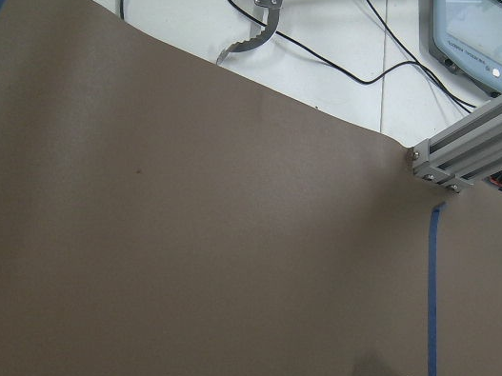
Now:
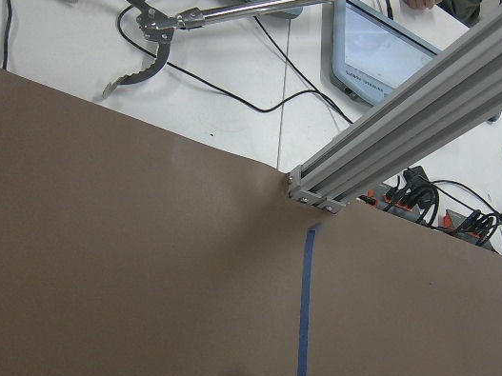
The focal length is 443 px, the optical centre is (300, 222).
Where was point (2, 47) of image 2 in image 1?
[119, 7]
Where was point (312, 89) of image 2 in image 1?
[412, 60]
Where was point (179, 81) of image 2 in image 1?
[284, 50]
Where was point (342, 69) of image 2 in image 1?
[444, 39]
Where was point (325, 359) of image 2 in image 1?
[454, 347]
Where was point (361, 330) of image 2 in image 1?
[487, 319]
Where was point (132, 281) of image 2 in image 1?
[270, 256]
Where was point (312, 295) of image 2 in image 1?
[439, 279]
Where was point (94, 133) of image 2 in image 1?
[227, 100]
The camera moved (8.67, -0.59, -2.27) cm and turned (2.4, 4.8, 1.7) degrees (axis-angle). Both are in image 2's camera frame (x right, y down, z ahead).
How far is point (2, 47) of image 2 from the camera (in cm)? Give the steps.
Same point in image 1: (119, 7)
Lens distortion: small
Corrected for the turn = (119, 7) rotated by (-2.4, -4.8, -1.7) degrees = (72, 28)
Parallax in x = 72 - 2 = 70 px
Pixels from centre = 72 - 300 = -228 px
Depth = (focal length * move right - pixels from centre * move ahead) / parallax = (443 * 8.67 - (-228) * (-2.27)) / 70 = (3840.81 - 517.56) / 70 = 3323.25 / 70 = 47.5 cm
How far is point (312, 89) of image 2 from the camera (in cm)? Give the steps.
Same point in image 1: (412, 60)
Lens distortion: small
Corrected for the turn = (412, 60) rotated by (-2.4, -4.8, -1.7) degrees = (368, 81)
Parallax in x = 368 - 312 = 56 px
Pixels from centre = 368 - 300 = 68 px
Depth = (focal length * move right - pixels from centre * move ahead) / parallax = (443 * 8.67 - 68 * (-2.27)) / 56 = (3840.81 - (-154.36)) / 56 = 3995.17 / 56 = 71.3 cm
